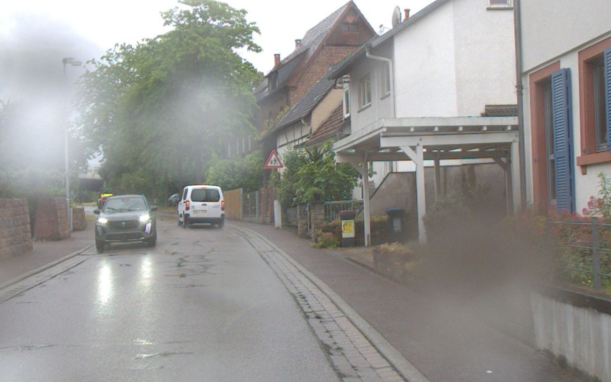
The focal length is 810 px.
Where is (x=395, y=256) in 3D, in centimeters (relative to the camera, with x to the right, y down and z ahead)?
(146, 102, 1333)

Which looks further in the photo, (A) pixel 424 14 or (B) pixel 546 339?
(A) pixel 424 14

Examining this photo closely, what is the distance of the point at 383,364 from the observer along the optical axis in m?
7.46

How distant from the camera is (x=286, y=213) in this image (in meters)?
31.9

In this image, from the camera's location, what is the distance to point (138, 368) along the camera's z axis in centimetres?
722

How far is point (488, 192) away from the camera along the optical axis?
22806 millimetres

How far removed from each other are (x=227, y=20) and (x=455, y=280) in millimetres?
53762

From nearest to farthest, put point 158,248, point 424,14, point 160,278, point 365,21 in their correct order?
point 160,278 < point 158,248 < point 424,14 < point 365,21

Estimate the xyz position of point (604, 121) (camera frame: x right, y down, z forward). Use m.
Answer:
(4.37, -0.96, 12.12)

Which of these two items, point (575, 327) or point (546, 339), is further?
point (546, 339)

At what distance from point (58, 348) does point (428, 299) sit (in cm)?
492

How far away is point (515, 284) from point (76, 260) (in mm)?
14341

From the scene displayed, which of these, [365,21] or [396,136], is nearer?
[396,136]

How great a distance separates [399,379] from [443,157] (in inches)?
604

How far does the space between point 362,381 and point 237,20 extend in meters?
57.4

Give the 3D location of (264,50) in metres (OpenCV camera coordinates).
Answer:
(-3.20, -10.31, 62.57)

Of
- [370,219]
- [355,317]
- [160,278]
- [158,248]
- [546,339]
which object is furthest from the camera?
[158,248]

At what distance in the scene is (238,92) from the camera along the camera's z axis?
194 ft

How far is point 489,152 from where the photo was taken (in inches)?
860

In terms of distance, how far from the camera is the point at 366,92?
1233 inches

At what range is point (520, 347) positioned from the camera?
25.1ft

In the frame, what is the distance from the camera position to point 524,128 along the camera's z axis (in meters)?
14.9

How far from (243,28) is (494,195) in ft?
135
